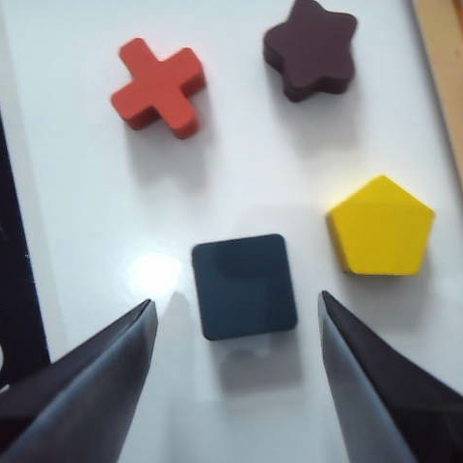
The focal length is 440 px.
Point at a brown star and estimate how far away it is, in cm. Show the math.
Position in the image: (312, 49)
Opposite edges: (263, 51), (351, 51)
Size in pixels = 351 − 263 = 88 px
Real size ≈ 3.0 cm
Distance from the camera = focal length × real size / size in pixels = 440 × 3.0 / 88 = 15.0 cm
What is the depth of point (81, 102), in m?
0.163
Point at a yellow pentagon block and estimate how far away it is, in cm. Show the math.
Position in the image: (379, 227)
Opposite edges: (327, 225), (432, 225)
Size in pixels = 432 − 327 = 105 px
Real size ≈ 3.5 cm
Distance from the camera = focal length × real size / size in pixels = 440 × 3.5 / 105 = 14.7 cm
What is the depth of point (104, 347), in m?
0.106
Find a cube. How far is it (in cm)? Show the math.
Position in the image: (244, 285)
Opposite edges: (237, 238), (251, 335)
Size in pixels = √((251 − 237)² + (335 − 238)²) = 98 px
Real size ≈ 3.2 cm
Distance from the camera = focal length × real size / size in pixels = 440 × 3.2 / 98 = 14.4 cm
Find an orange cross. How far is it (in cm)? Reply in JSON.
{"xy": [159, 86], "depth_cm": 14.9}
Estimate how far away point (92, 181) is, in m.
0.162
